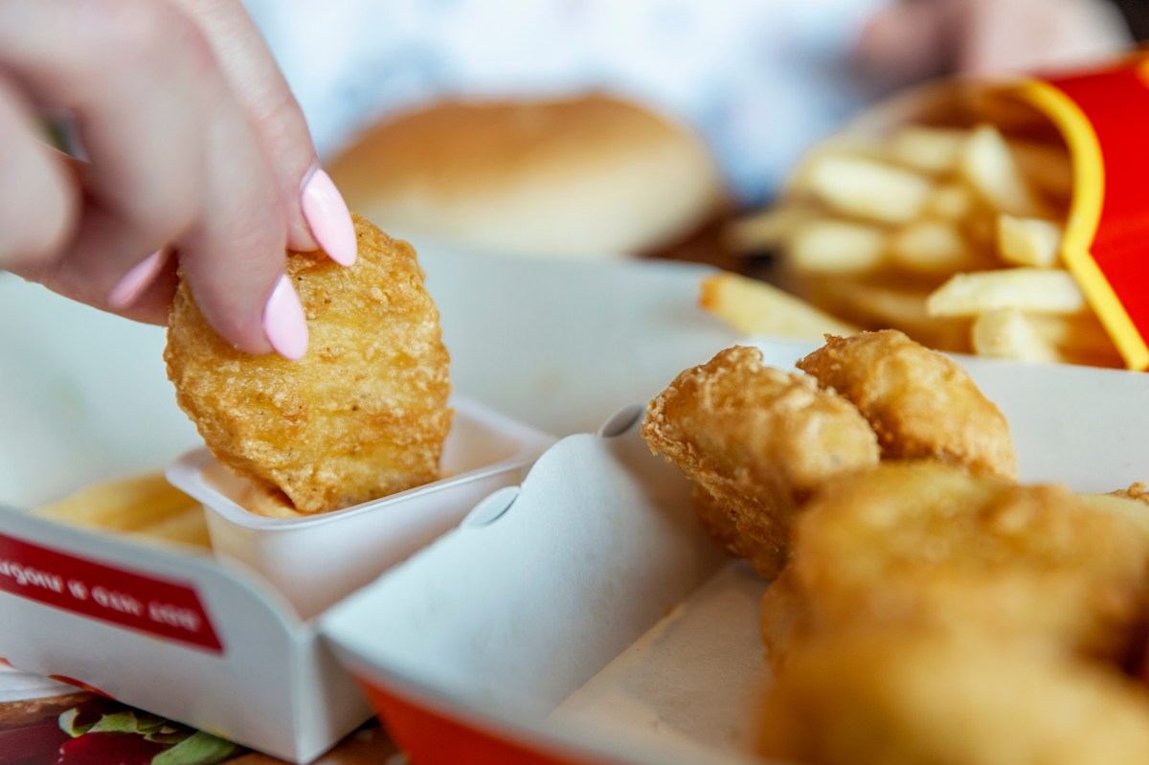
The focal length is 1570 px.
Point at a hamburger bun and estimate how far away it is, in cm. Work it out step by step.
Position in the image: (534, 178)
Edge pixels: (327, 168), (720, 189)
Size in the image = √((720 − 327)² + (189 − 168)²) = 394 px
Physical size ≈ 10.7 cm
Distance = focal length × physical size ÷ size in the image = 1570 × 10.7 ÷ 394 = 42.6 cm
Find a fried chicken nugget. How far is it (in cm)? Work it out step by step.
Position in the image: (327, 391)
Edge pixels: (201, 432), (440, 338)
Size in the image = √((440 − 201)² + (432 − 338)²) = 257 px
Physical size ≈ 3.7 cm
Distance = focal length × physical size ÷ size in the image = 1570 × 3.7 ÷ 257 = 22.6 cm
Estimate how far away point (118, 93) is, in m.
0.182
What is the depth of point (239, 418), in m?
0.219
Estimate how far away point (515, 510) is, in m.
0.213
